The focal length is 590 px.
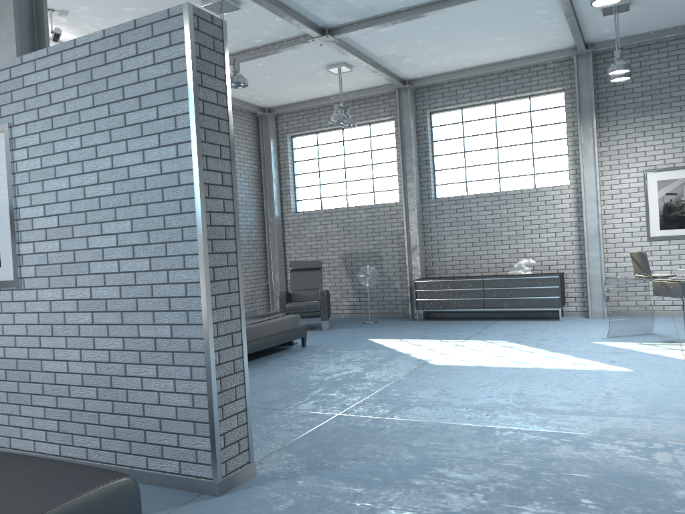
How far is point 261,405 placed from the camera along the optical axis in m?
4.78

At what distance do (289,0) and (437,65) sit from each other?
3.39 meters

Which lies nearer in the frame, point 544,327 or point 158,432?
point 158,432

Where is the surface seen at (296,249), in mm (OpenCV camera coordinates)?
(-886, -147, 11300)

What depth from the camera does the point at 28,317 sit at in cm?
365

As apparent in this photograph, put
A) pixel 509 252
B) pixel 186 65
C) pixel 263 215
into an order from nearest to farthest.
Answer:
pixel 186 65
pixel 509 252
pixel 263 215

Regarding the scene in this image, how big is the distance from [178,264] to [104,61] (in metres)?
1.22

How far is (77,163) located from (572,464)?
3.20 metres

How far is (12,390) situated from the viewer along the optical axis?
12.3 feet

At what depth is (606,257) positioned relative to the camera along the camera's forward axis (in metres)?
8.84

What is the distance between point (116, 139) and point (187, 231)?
2.33ft

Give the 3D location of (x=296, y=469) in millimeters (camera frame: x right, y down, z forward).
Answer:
(-260, 1186, 3312)

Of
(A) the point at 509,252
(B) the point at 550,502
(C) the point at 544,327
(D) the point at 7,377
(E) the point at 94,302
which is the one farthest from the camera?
(A) the point at 509,252

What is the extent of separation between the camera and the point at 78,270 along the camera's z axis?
3.43 meters

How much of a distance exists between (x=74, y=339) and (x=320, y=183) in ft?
26.5

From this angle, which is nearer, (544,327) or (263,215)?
(544,327)

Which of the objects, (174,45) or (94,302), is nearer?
(174,45)

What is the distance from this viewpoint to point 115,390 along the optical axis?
10.9 ft

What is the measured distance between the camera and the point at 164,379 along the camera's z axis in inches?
124

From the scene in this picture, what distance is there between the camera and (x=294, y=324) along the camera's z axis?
296 inches

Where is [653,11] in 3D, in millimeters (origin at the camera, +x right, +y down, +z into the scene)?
(3930, -3109, 7503)

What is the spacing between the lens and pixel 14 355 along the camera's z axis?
3724mm

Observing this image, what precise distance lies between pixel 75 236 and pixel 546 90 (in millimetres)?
7793
